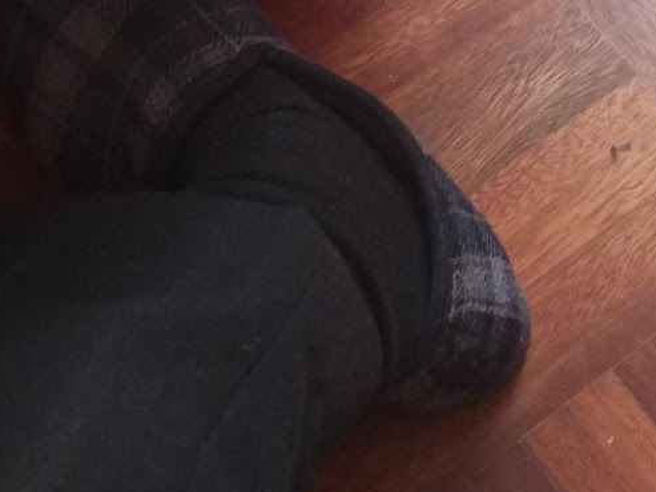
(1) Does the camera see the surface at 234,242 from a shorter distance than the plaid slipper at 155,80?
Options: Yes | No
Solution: Yes
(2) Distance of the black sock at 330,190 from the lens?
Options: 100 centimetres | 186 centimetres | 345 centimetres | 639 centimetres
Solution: 100 centimetres
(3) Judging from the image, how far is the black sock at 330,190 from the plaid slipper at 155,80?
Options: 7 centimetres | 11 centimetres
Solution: 11 centimetres
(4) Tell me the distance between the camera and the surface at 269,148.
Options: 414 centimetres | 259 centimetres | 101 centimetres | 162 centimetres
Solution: 101 centimetres
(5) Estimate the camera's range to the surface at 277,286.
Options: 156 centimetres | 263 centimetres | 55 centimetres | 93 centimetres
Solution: 93 centimetres
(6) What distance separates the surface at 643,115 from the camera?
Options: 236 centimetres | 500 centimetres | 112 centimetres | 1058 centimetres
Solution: 112 centimetres
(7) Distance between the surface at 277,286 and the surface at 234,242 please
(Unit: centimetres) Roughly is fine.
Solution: 2 centimetres.
